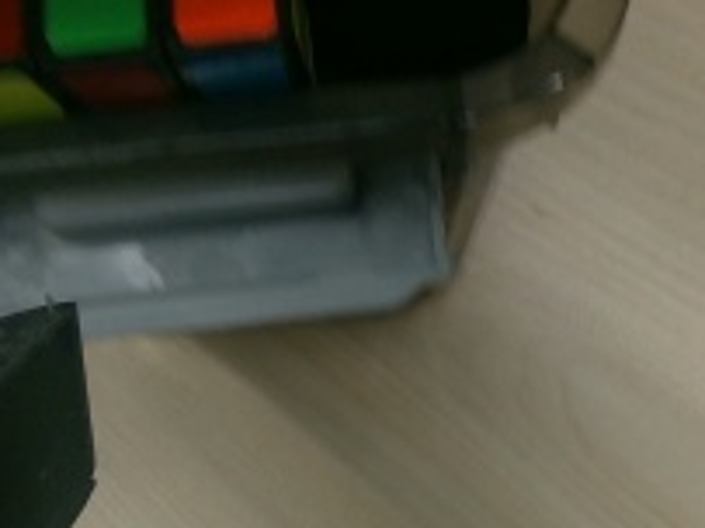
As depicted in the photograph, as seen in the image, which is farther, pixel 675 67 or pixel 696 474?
pixel 675 67

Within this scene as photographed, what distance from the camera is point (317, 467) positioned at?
9.00 inches

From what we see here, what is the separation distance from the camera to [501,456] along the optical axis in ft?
0.741

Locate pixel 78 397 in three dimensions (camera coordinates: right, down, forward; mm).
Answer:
(-30, 15, 83)

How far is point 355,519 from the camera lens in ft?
0.726

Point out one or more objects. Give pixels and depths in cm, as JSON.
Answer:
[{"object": "colour puzzle cube", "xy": [105, 43], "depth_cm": 14.2}, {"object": "grey latch", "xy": [217, 251], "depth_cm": 18.1}]

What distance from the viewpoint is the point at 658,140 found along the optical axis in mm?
268

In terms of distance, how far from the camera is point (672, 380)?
0.760 ft

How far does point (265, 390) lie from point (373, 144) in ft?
0.420

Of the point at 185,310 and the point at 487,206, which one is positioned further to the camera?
the point at 487,206

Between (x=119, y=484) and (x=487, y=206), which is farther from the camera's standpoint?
(x=487, y=206)

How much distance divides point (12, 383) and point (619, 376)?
201 mm

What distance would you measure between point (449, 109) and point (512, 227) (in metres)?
0.138

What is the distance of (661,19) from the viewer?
0.291m

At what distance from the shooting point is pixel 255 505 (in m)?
0.225

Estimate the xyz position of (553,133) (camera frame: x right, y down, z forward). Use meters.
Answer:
(0.073, -0.047, 0.272)

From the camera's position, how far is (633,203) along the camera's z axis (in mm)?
258

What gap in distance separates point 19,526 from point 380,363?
0.173 m
